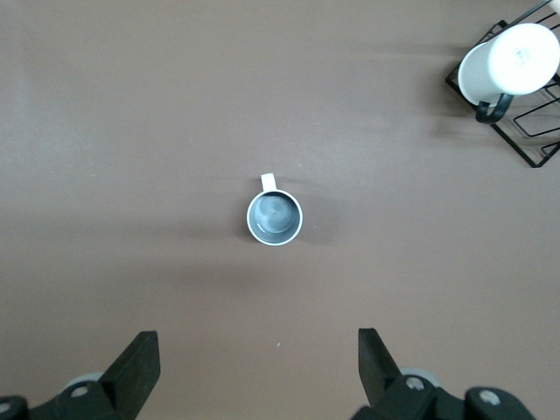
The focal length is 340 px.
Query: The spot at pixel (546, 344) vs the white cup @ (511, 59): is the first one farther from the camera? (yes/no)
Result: Yes
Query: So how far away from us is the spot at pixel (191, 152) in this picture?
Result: 58.2 cm
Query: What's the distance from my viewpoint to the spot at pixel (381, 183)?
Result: 58.6 cm
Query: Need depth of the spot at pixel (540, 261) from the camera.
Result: 59.6 cm
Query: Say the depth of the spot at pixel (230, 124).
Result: 57.8 cm
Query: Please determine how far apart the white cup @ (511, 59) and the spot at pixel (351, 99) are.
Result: 22.8 cm
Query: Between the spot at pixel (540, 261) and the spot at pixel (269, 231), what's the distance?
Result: 48.5 cm
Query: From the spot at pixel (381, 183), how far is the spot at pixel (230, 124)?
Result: 27.8 cm
